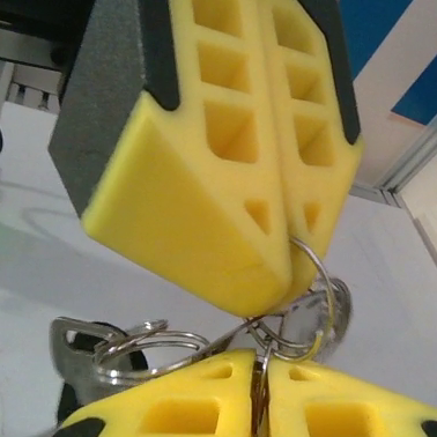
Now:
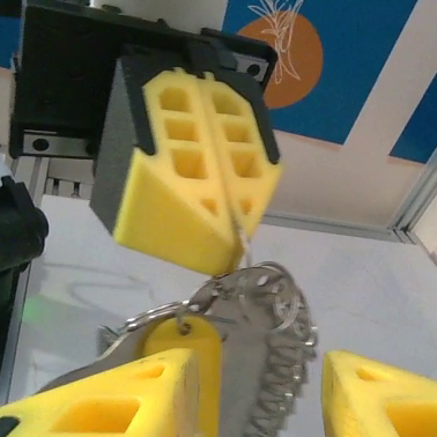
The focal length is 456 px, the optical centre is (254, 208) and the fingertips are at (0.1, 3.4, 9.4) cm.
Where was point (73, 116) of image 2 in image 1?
[35, 0]
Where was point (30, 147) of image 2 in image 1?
out of view
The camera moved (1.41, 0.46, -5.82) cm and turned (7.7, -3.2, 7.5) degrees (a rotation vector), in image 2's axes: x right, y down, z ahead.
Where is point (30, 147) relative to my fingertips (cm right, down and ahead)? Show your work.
Match in image 1: out of view, so can't triangulate
Depth by eye ≈ 17.2 cm
Right of the camera = (x - centre x) * depth / focal length = (30 - 254) * 17.2 / 456 = -8.4 cm
Down from the camera = (y - centre y) * depth / focal length = (147 - 208) * 17.2 / 456 = -2.3 cm
From the fingertips = (right, down, depth) - fingertips = (-8.4, -2.3, 17.2) - (0.1, 3.4, 9.4) = (-8.5, -5.7, 7.8) cm
Would closing now pinch that exact spot? no
